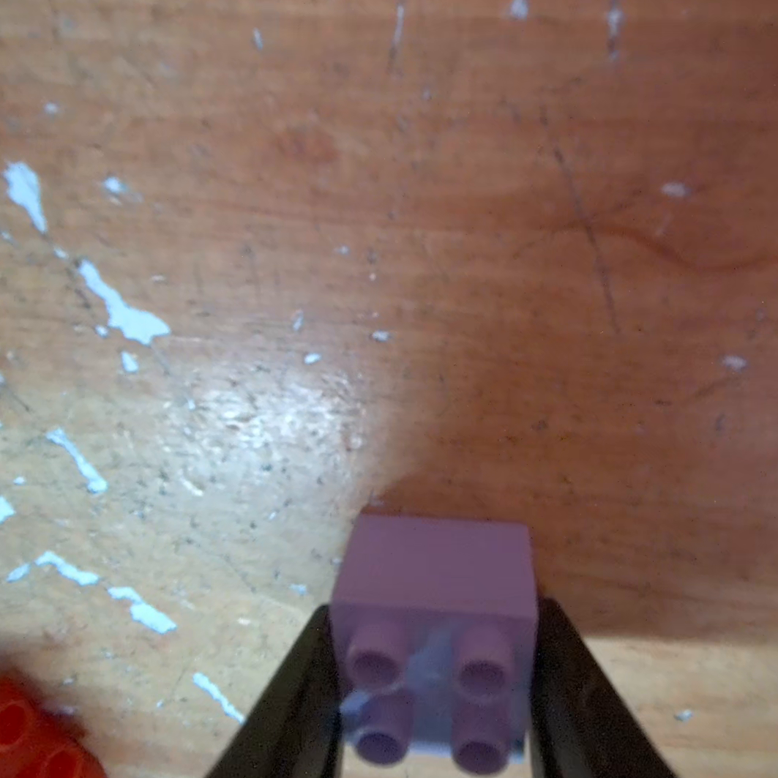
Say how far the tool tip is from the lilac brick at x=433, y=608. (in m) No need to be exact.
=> It's 0.02 m.
